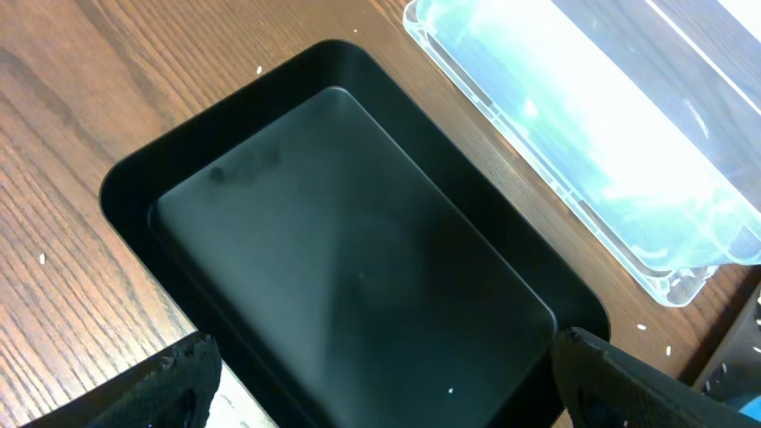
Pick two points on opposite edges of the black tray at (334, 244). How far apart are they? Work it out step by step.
Physical size ~ 19.1 cm
Edges: (240, 380), (473, 165)
Size in the image = sqrt((473 - 240)**2 + (380 - 165)**2) = 317 px
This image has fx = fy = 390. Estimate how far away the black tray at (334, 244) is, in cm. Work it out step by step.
Depth = focal length * physical size / size in the image = 390 * 19.1 / 317 = 23.5 cm
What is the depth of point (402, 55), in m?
0.316
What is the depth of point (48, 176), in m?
0.238
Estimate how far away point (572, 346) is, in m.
0.084
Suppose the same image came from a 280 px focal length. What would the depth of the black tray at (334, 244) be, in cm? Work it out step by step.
Depth = focal length * physical size / size in the image = 280 * 19.1 / 317 = 16.9 cm
